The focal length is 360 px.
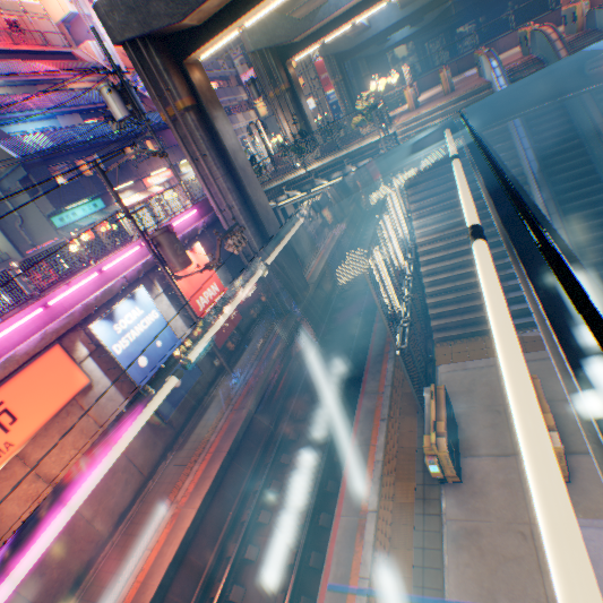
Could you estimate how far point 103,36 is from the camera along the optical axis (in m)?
36.3

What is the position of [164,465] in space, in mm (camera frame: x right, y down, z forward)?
(-5005, 5995, 13009)

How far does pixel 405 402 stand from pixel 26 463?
34.9 feet

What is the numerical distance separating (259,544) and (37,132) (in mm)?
27273

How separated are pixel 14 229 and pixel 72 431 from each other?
19.9m

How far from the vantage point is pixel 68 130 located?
978 inches

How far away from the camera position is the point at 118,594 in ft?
30.4

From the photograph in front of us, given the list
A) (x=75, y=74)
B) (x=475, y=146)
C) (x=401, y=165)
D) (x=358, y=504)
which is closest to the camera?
(x=475, y=146)

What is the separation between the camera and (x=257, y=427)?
547 inches

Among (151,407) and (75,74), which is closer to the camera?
(151,407)

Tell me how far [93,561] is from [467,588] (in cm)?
1017

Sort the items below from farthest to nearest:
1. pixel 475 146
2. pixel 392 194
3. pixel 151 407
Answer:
1. pixel 392 194
2. pixel 475 146
3. pixel 151 407

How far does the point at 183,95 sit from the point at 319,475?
1590cm

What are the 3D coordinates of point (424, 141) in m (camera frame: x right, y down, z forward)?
(2.10, -2.72, 6.28)

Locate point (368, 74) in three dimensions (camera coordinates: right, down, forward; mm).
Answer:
(11899, -40736, 65770)

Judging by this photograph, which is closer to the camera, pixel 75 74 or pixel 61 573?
pixel 61 573

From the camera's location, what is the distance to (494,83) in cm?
1427

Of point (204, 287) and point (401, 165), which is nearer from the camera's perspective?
point (401, 165)

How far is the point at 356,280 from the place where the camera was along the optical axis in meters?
22.8

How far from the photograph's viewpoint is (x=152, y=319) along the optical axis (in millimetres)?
13391

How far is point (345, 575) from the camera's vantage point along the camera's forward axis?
748 cm

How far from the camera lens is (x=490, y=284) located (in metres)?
1.79

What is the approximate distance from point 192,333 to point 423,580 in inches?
265
